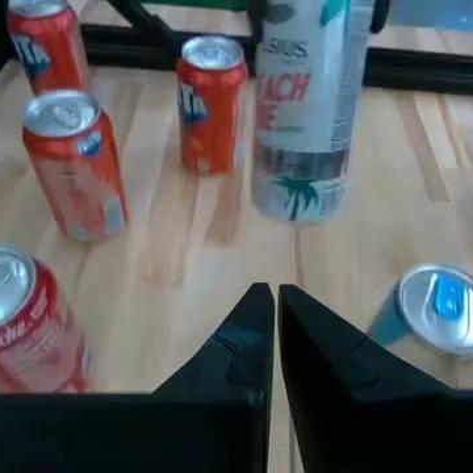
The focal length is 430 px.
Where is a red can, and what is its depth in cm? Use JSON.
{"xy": [212, 71], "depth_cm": 36.5}
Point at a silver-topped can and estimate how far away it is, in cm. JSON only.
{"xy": [439, 308], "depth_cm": 21.0}
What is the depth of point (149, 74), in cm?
56.8
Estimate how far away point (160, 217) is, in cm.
40.9
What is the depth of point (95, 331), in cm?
33.3
